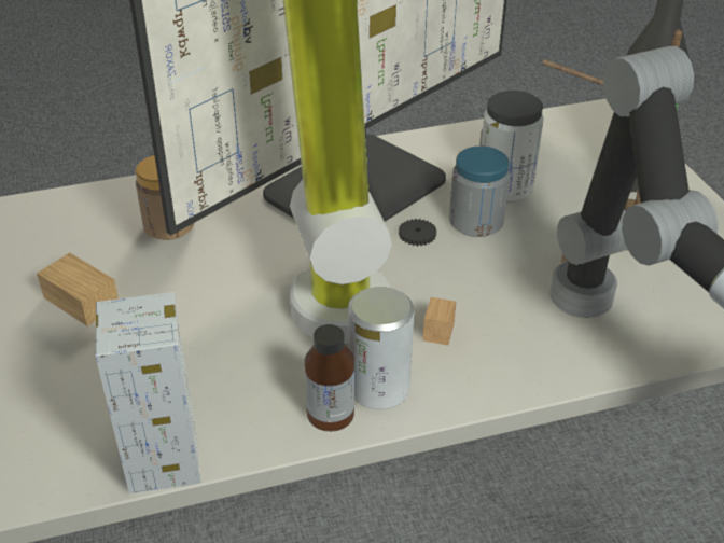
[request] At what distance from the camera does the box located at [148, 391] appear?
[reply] Roughly 833 mm from the viewpoint.
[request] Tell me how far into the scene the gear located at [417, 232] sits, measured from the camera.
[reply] Depth: 1227 mm.
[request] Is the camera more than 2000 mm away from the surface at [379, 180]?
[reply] no
